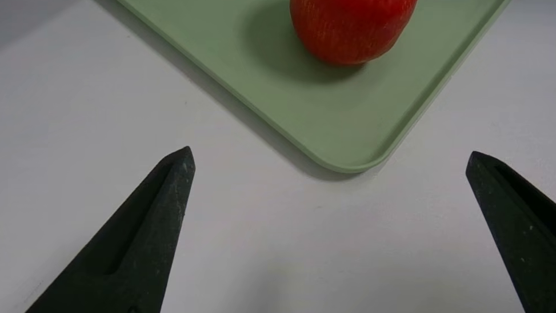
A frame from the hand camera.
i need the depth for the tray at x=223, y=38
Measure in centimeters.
Roughly 26.0 centimeters

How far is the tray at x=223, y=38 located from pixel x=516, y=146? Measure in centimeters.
Roughly 22.3 centimeters

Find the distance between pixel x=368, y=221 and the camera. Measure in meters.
Roughly 0.221 meters

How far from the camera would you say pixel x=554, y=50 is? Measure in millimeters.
Roughly 301 millimeters

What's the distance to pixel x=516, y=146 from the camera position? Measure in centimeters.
Roughly 25.7 centimeters

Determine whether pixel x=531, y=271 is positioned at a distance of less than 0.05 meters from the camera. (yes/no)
No

